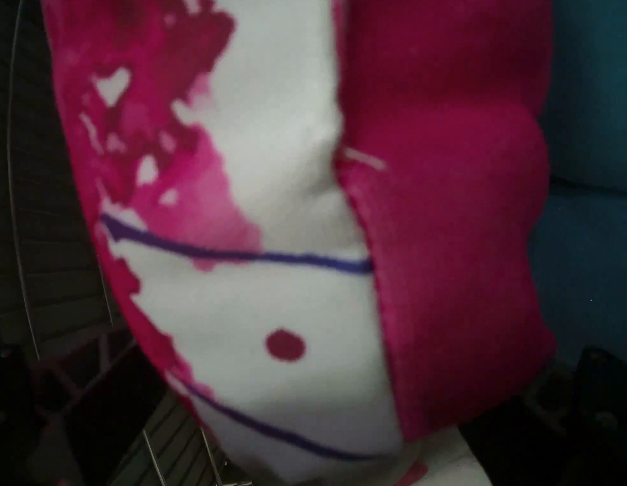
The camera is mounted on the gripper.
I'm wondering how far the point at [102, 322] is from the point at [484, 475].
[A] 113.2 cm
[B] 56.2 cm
B

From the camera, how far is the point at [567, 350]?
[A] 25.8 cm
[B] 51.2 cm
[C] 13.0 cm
C

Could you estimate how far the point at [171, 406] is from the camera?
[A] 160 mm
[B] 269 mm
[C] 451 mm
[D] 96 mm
B

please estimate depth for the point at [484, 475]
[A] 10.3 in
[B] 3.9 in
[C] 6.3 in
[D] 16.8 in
D

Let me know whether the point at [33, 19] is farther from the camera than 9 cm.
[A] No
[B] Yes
B

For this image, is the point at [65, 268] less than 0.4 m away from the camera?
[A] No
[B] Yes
B

